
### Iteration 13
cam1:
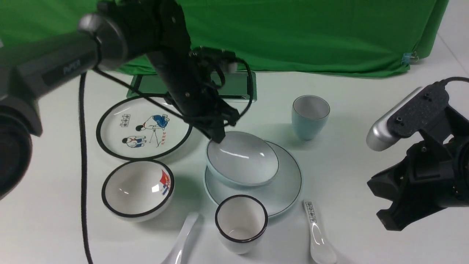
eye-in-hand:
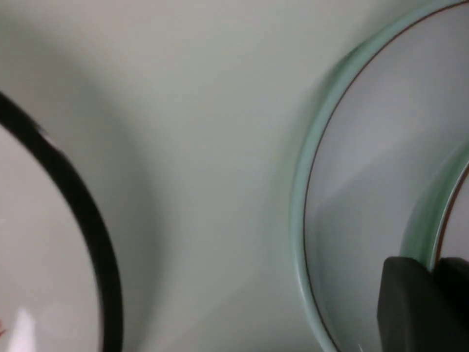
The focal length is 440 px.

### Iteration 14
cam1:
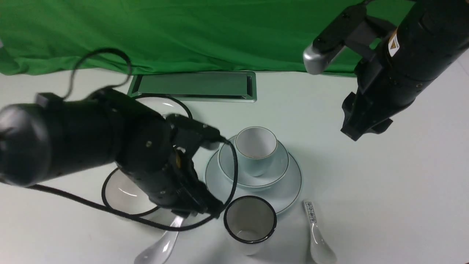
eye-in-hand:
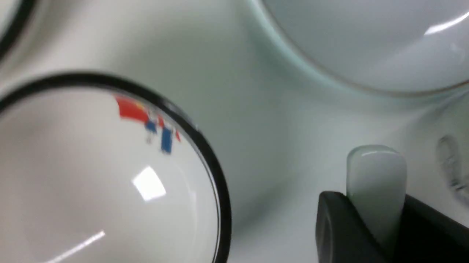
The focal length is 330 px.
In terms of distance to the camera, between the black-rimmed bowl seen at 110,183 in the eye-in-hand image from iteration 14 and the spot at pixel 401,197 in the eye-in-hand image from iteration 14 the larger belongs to the black-rimmed bowl seen at 110,183 in the eye-in-hand image from iteration 14.
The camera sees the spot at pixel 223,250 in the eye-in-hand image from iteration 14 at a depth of 0.138 metres.
